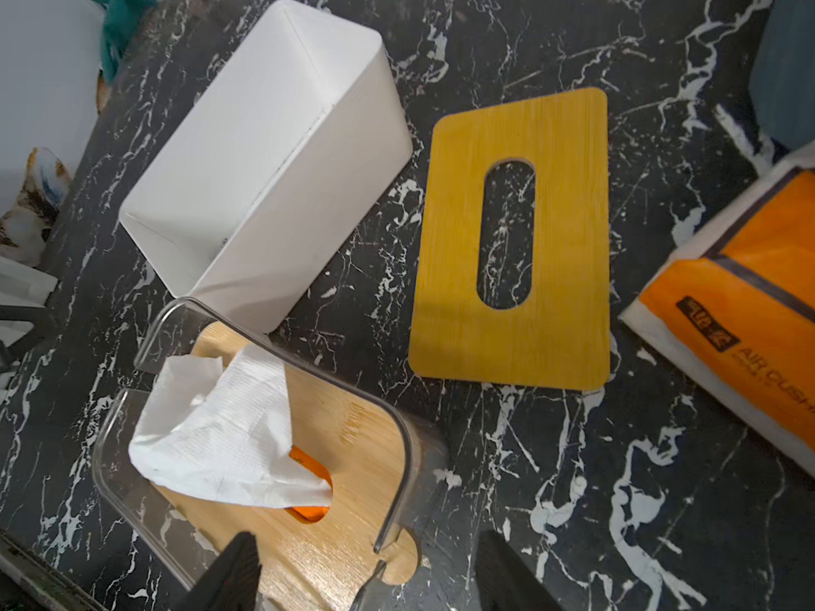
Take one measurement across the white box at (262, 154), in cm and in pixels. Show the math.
Real span ≈ 15.9 cm
Opposite edges: (196, 104), (356, 224)
Span in pixels = √((356 - 196)² + (224 - 104)²) = 200 px
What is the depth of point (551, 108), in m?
0.287
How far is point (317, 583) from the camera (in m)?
0.186
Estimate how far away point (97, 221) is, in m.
0.496
